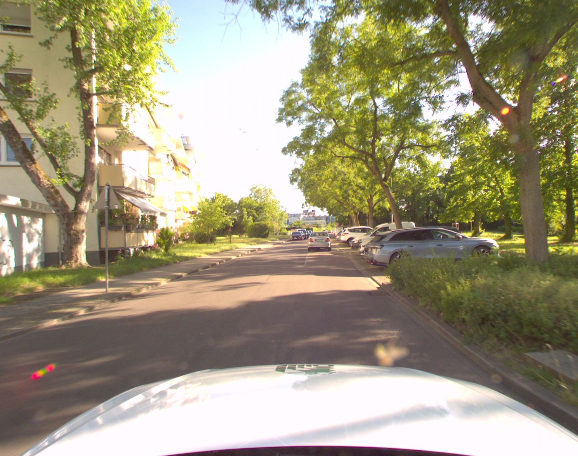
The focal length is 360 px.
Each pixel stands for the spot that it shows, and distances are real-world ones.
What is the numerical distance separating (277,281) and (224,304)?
355 cm

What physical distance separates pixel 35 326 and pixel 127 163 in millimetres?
17721

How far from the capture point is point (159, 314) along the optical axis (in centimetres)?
722

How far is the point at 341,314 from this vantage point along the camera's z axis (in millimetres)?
6738

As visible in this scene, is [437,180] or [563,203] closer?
[563,203]

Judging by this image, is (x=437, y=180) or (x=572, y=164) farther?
(x=437, y=180)

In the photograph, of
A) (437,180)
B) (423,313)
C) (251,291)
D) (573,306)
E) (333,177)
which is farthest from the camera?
(437,180)

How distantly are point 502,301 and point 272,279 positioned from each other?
7797 mm

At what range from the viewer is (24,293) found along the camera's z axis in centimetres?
1016

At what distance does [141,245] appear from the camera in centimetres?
1866

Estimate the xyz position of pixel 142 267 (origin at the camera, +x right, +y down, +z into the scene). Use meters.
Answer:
(-6.16, 1.66, 15.36)

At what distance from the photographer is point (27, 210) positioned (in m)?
13.8

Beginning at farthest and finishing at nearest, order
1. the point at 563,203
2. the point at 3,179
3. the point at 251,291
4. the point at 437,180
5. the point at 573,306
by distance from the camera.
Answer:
the point at 437,180
the point at 563,203
the point at 3,179
the point at 251,291
the point at 573,306

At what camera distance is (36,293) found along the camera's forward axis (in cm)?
1049

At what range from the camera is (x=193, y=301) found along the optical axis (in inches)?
337

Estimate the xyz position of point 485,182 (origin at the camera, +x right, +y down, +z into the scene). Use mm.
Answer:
(16176, -3652, 28782)

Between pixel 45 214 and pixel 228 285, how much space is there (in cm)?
994

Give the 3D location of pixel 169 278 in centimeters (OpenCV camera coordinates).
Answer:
(-435, 182, 1331)

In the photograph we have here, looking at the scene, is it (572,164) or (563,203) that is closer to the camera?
(572,164)

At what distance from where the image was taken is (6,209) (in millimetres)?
12929

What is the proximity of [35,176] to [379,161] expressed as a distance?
18.6m

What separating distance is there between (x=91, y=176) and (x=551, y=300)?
15.0 metres

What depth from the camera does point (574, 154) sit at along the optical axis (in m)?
21.6
